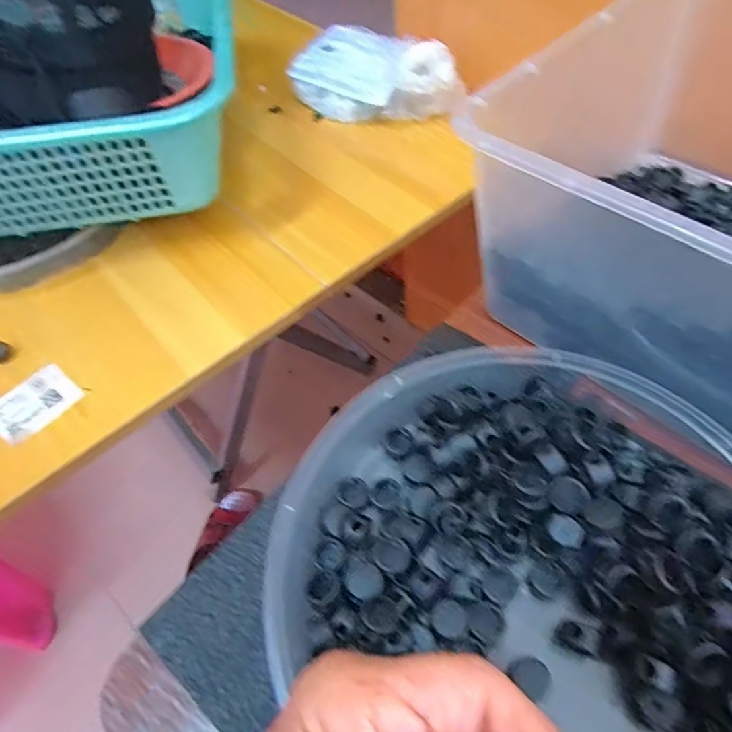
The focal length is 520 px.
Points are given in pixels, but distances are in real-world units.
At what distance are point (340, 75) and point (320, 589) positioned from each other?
54.4 centimetres

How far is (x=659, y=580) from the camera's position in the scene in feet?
0.720

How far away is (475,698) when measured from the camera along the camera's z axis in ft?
0.479

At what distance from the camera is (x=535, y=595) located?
0.839 feet

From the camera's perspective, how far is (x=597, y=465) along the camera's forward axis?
0.799 feet

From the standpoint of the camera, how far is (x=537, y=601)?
25.5 cm

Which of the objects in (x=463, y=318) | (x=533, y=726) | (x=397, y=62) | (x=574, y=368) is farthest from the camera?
(x=397, y=62)

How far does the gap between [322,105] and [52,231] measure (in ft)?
1.032

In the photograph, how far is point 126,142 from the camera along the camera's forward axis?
0.383 meters

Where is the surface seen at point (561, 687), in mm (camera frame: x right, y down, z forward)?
(90, 148, 241)

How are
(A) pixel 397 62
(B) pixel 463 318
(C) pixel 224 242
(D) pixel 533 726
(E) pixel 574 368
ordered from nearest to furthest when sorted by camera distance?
(D) pixel 533 726 → (E) pixel 574 368 → (B) pixel 463 318 → (C) pixel 224 242 → (A) pixel 397 62

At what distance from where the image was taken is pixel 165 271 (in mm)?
504

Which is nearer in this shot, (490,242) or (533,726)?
(533,726)

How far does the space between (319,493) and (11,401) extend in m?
0.283

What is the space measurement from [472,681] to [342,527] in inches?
4.90

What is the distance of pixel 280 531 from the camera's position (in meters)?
0.246

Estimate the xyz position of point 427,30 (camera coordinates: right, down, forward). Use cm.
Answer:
(7.0, -38.0, 59.4)

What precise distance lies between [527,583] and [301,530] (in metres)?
0.114

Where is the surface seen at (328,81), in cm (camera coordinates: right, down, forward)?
(-4.2, -31.8, 58.5)

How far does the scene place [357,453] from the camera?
29.1cm

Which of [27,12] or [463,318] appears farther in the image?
[27,12]

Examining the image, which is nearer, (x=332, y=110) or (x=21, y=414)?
(x=21, y=414)

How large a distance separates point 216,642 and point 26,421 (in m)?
0.248
